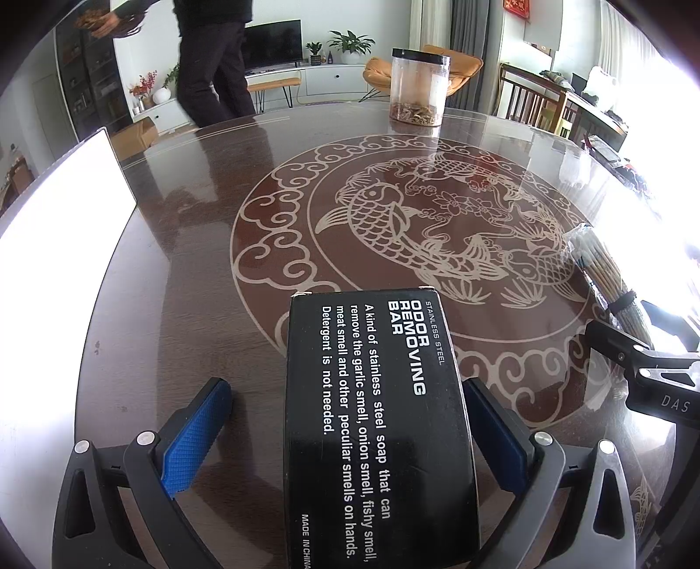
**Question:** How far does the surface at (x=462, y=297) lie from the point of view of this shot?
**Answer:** Roughly 0.144 metres.

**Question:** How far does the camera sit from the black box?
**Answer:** Roughly 0.075 metres.

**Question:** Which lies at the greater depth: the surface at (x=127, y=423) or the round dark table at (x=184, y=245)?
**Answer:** The round dark table at (x=184, y=245).

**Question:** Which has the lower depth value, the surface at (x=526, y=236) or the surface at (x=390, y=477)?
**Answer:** The surface at (x=390, y=477).

